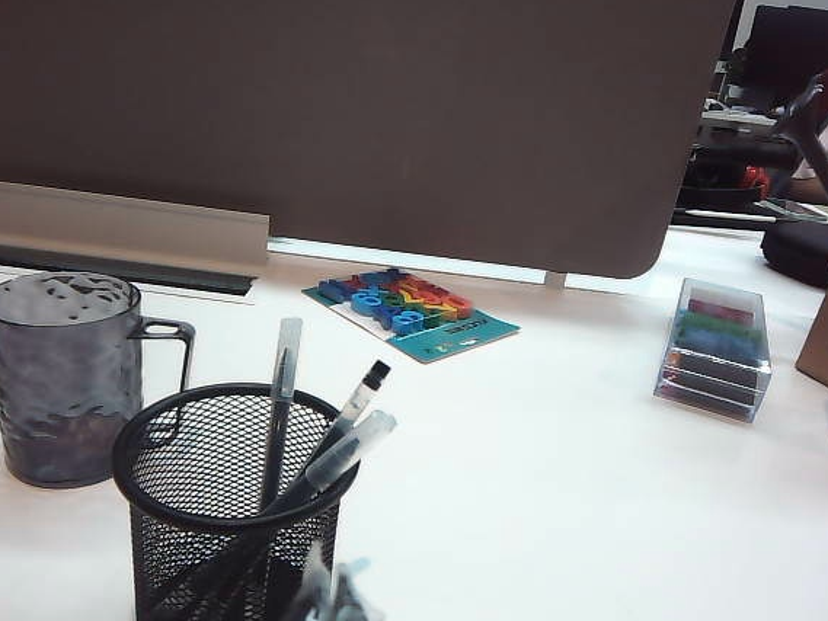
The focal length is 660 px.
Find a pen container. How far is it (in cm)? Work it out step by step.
Location: (219, 566)
Edge pixels: (133, 541), (337, 519)
Apparent size = √((337 − 133)² + (541 − 519)²) = 205 px
Physical size ≈ 7.2 cm
Distance = focal length × physical size ÷ apparent size = 660 × 7.2 ÷ 205 = 23.2 cm
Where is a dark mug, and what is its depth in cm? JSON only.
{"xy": [64, 330], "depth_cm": 32.1}
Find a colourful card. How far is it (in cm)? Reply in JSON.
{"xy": [414, 314], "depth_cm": 60.2}
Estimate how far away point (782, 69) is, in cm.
359.6
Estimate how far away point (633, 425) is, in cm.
48.9
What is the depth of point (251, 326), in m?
0.568
